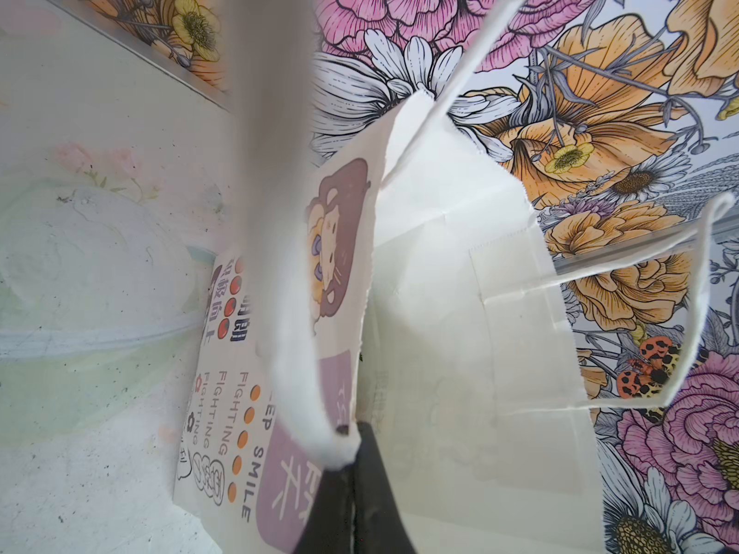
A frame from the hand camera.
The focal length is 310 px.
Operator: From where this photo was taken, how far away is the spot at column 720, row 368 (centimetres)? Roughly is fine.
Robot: 59cm
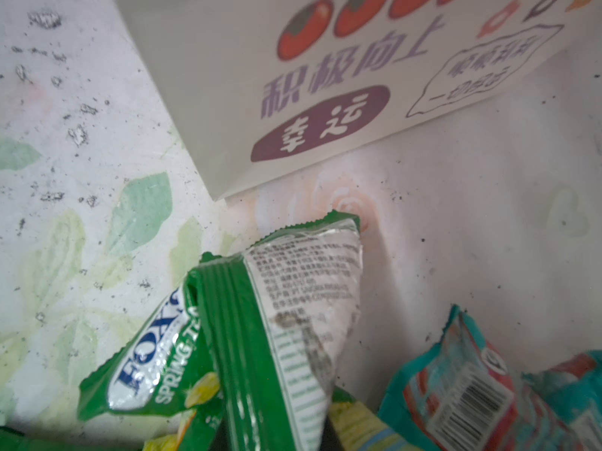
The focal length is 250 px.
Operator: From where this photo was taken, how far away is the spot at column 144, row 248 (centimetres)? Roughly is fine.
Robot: 14cm
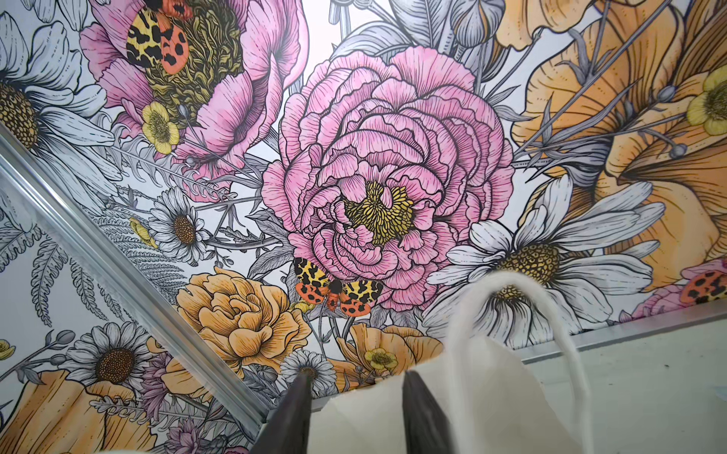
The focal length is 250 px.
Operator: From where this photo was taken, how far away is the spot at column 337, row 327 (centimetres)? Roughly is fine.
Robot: 48cm
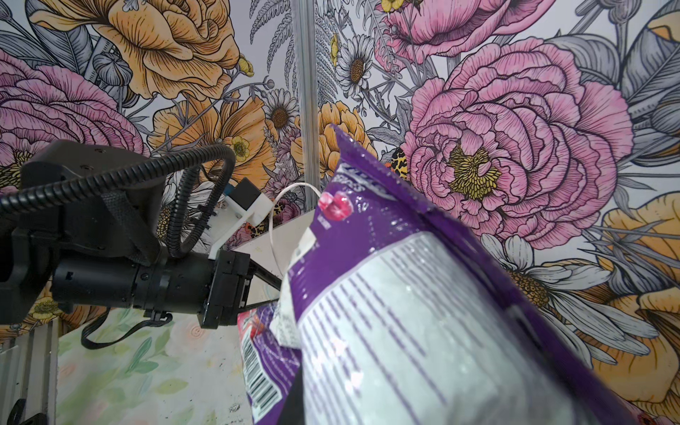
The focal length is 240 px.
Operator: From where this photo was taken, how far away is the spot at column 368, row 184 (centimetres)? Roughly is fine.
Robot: 8cm
